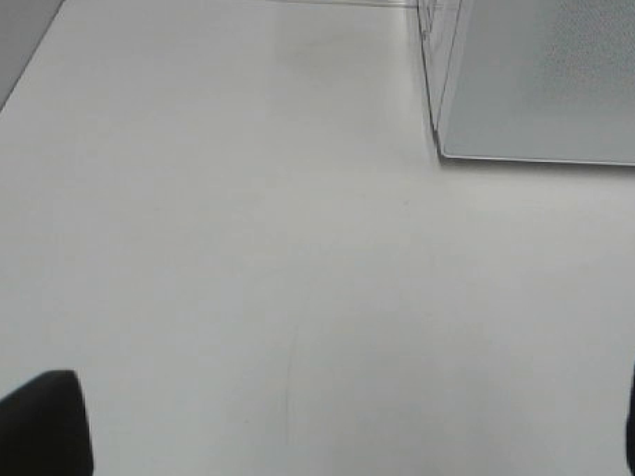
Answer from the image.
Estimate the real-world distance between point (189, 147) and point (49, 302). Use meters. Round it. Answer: That's roughly 0.16 meters.
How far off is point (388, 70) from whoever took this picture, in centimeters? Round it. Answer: Point (388, 70) sits about 60 centimeters away.
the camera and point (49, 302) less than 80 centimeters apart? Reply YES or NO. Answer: YES
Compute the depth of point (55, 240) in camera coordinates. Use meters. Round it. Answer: Around 0.46 meters.
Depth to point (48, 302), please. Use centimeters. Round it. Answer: It's 43 centimeters away.
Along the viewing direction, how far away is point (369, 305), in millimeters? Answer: Looks like 430 millimeters.
